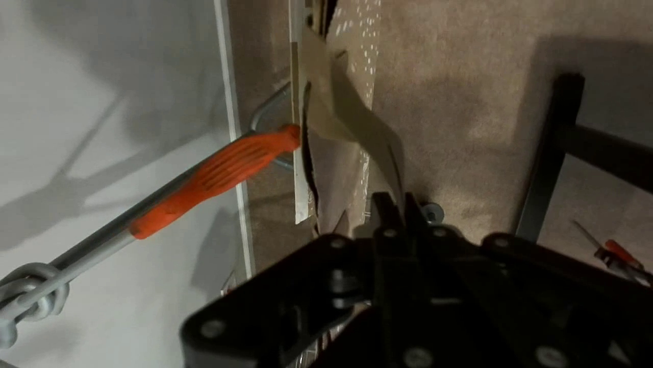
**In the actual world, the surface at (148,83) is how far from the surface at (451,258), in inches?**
33.3

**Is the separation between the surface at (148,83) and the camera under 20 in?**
No.

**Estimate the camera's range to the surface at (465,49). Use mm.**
1214

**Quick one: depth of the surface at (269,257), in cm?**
151.9

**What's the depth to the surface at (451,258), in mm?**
110

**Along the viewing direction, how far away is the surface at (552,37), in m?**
1.180

